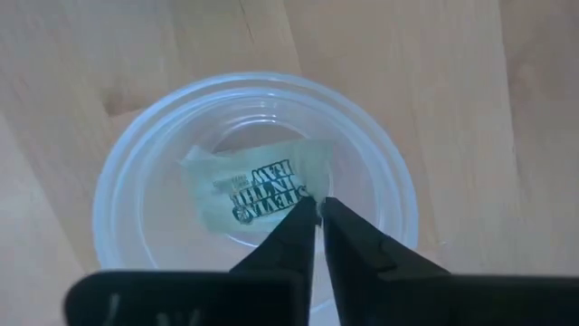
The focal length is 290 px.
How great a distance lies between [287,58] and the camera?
0.431 ft

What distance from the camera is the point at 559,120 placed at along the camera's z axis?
0.458ft

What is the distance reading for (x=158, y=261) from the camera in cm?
14.7

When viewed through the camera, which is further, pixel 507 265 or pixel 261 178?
pixel 507 265

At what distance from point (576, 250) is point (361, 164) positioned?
0.426ft

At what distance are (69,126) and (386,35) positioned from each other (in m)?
0.15

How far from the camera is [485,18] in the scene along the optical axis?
12.9 cm

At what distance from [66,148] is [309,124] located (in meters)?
0.12

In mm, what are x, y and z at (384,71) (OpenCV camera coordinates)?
(44, -42, 133)

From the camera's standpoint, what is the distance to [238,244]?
0.15m

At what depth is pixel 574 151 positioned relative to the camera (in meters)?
0.14

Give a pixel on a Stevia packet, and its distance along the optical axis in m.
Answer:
(258, 188), 0.134 m

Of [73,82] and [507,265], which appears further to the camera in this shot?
[507,265]

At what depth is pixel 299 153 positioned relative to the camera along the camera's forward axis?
0.13m

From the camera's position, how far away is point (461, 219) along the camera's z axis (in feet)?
0.50

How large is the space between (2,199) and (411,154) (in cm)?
20.3

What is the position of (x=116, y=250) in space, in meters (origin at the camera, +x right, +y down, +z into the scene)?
(-0.086, 0.043, 0.144)
